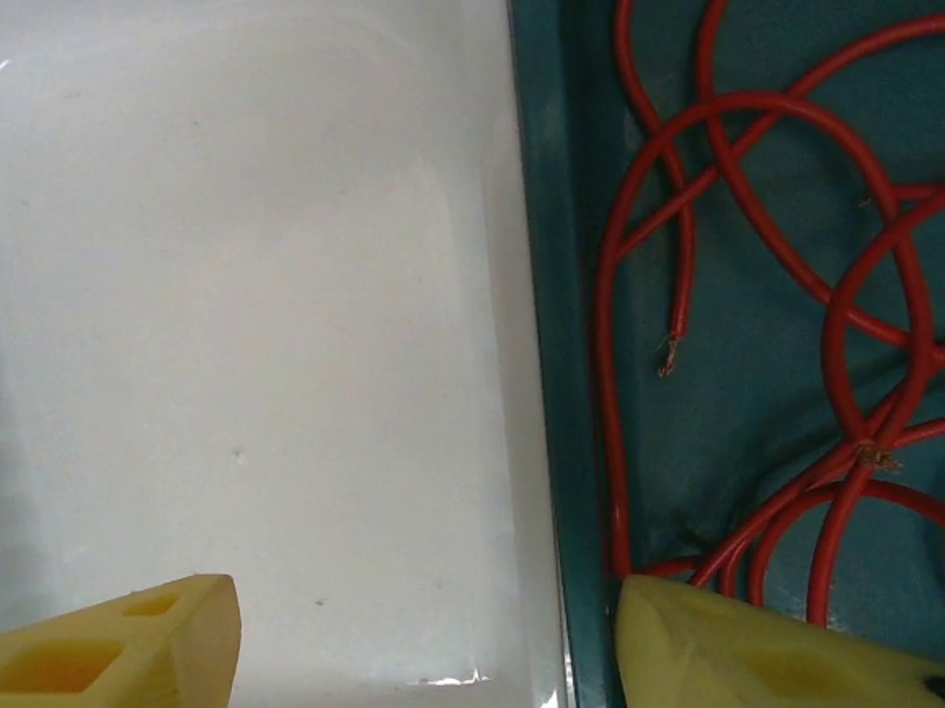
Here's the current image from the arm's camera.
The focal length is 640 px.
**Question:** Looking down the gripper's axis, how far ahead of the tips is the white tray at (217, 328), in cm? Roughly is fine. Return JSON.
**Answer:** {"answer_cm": 8}

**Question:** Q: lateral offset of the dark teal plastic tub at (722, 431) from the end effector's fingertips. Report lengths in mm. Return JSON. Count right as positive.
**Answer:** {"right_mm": 66}

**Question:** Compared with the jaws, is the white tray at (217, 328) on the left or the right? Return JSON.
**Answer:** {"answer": "left"}

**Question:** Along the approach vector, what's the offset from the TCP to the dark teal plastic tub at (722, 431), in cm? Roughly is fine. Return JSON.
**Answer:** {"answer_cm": 5}

